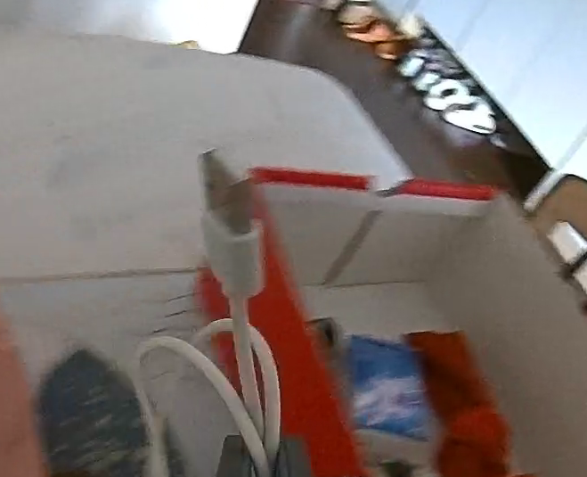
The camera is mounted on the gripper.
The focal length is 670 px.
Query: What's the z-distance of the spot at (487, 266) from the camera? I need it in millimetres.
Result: 487 millimeters
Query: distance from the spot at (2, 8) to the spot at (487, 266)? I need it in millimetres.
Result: 1119 millimeters
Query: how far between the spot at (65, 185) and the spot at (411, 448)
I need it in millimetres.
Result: 300 millimeters
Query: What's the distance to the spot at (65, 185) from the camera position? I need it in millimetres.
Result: 463 millimeters
